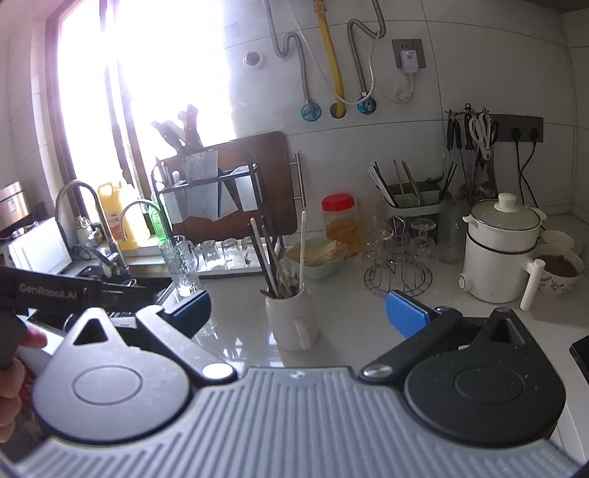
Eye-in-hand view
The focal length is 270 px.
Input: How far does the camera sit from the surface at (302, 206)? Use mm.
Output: Its depth is about 756 millimeters.
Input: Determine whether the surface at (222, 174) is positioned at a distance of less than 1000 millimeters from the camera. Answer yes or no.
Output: yes
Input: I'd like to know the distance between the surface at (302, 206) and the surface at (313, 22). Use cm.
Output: 52.6 centimeters or so.
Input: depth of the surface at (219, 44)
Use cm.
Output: Its depth is about 64.6 centimeters.
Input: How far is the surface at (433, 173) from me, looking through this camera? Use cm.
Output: Depth: 71.9 centimeters.
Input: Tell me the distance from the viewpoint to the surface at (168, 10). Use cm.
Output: 62.8 centimeters, roughly.
